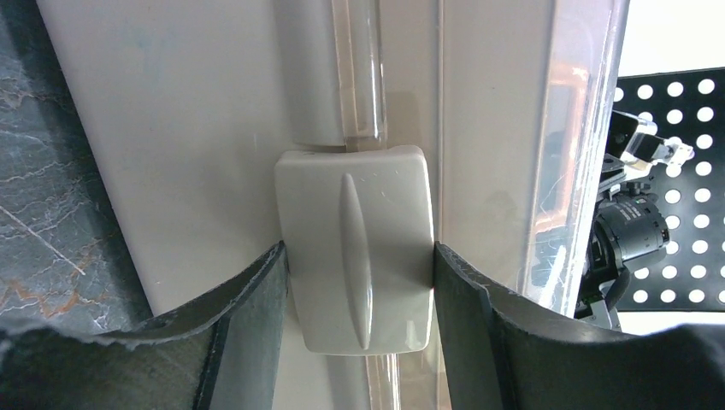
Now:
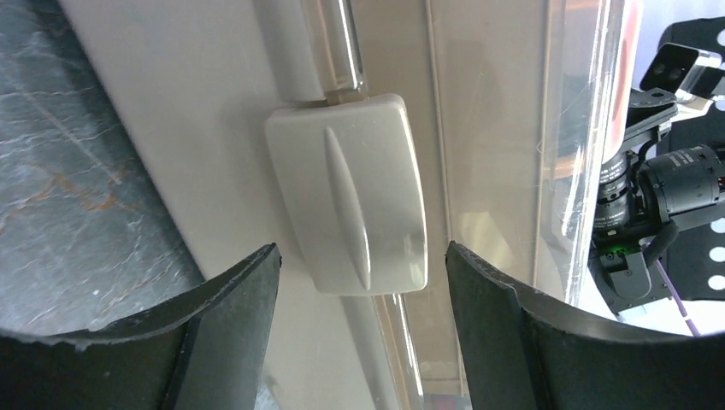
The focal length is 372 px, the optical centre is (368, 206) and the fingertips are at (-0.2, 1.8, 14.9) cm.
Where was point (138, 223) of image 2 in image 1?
[104, 317]
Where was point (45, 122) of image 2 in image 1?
[1, 218]
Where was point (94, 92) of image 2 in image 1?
[56, 169]
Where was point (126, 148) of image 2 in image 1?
[92, 228]
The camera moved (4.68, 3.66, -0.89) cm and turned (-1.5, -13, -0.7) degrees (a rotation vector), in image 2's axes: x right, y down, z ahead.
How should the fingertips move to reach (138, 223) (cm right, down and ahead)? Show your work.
Same point in image 1: (104, 317)
Lens distortion: small
Corrected for the turn = (104, 317) rotated by (1.5, 13, 0.7) degrees = (215, 292)
Disparity in x = 215 - 138 = 77 px
Pixels from centre = 215 - 368 = -153 px
Depth = (focal length * move right - pixels from centre * move ahead) / disparity = (372 * 4.68 - (-153) * (-0.89)) / 77 = (1740.96 - 136.17) / 77 = 1604.79 / 77 = 20.8 cm
Right of the camera = (x - centre x) * depth / focal length = (138 - 368) * 20.8 / 372 = -12.9 cm
Down from the camera = (y - centre y) * depth / focal length = (223 - 206) * 20.8 / 372 = 1.0 cm
Offset = (right, down, depth) - fingertips = (-12.9, 1.0, 20.8) - (-0.2, 1.8, 14.9) = (-12.7, -0.8, 5.9) cm
Between the fingers? no
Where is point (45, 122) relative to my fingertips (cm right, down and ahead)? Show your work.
Same point in image 1: (1, 218)
Lens distortion: small
Corrected for the turn = (1, 218) rotated by (1.5, 13, 0.7) degrees = (139, 204)
Disparity in x = 139 - 45 = 94 px
Pixels from centre = 139 - 368 = -229 px
Depth = (focal length * move right - pixels from centre * move ahead) / disparity = (372 * 4.68 - (-229) * (-0.89)) / 94 = (1740.96 - 203.81) / 94 = 1537.15 / 94 = 16.4 cm
Right of the camera: about -14.4 cm
Down from the camera: about -3.8 cm
Offset = (right, down, depth) - fingertips = (-14.4, -3.8, 16.4) - (-0.2, 1.8, 14.9) = (-14.2, -5.6, 1.5) cm
Between the fingers? no
